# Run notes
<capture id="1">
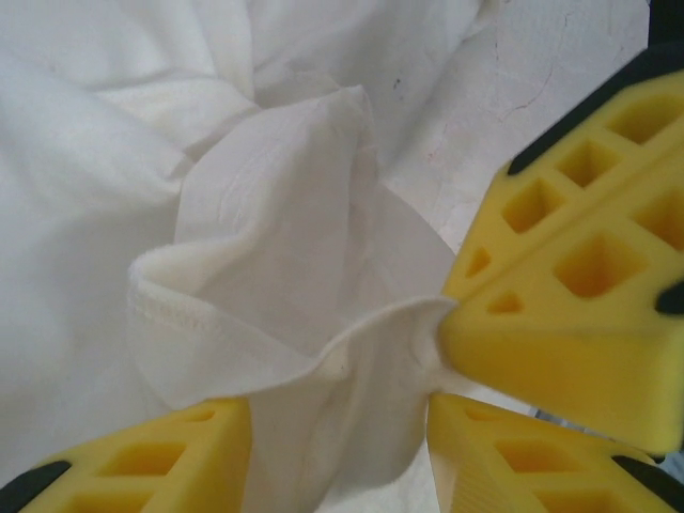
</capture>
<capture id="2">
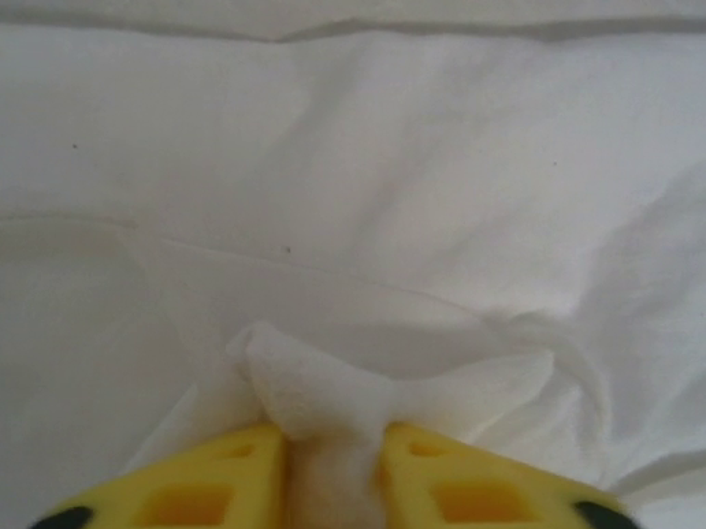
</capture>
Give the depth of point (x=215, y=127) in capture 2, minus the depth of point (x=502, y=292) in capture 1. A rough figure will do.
4 cm
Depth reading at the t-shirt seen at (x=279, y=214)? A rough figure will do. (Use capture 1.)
12 cm
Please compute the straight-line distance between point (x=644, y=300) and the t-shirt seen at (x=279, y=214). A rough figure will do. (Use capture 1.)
8 cm
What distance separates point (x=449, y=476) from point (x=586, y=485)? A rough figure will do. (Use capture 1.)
3 cm
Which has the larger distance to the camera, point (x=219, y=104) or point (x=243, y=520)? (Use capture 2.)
point (x=219, y=104)
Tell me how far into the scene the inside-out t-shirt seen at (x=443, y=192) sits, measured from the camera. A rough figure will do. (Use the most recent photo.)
12 cm
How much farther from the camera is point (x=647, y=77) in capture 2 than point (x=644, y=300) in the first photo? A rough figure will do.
8 cm
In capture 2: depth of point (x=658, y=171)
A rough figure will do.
14 cm
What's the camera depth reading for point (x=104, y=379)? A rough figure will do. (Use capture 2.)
11 cm
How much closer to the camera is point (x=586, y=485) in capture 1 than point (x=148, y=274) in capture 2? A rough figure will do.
5 cm
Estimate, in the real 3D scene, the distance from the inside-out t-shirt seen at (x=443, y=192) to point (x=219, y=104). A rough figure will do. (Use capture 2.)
5 cm
